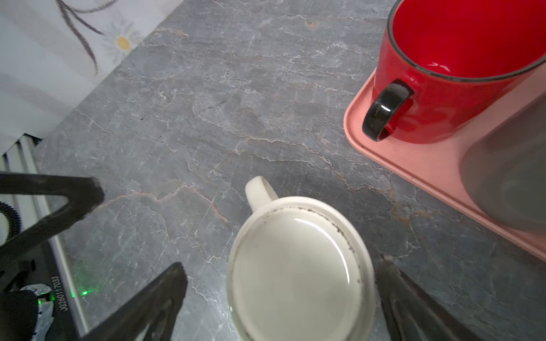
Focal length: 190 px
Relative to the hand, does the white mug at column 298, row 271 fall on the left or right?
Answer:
right
